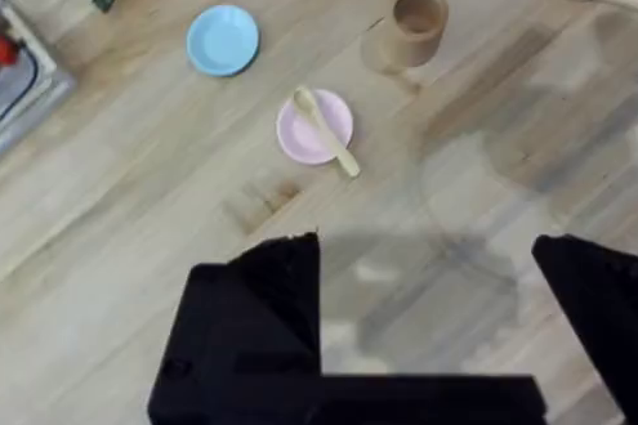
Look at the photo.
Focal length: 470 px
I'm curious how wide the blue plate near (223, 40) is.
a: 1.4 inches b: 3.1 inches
b: 3.1 inches
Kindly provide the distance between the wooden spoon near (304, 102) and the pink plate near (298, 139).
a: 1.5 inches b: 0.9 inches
a: 1.5 inches
